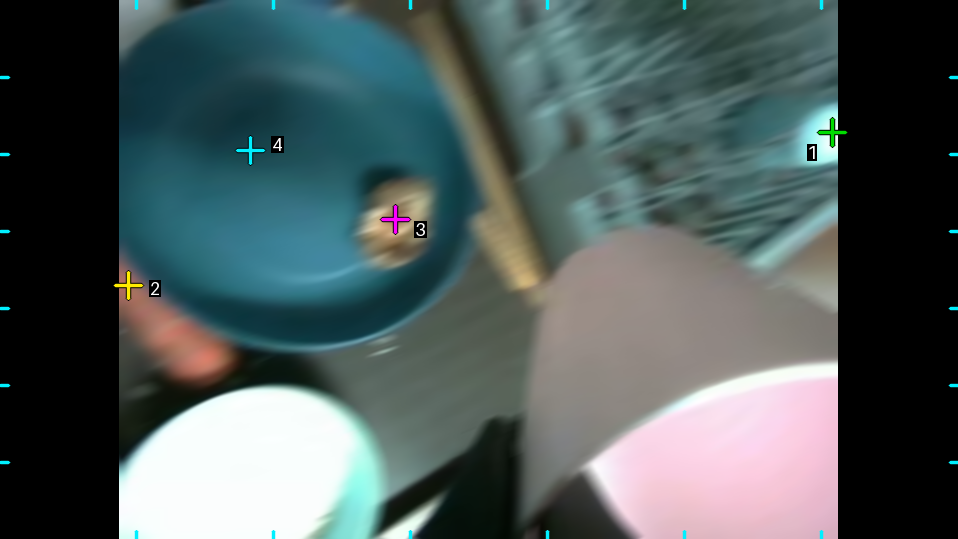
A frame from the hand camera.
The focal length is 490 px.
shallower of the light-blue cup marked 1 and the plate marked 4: the plate
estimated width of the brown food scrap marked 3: 4.6 cm
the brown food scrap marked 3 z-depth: 31.7 cm
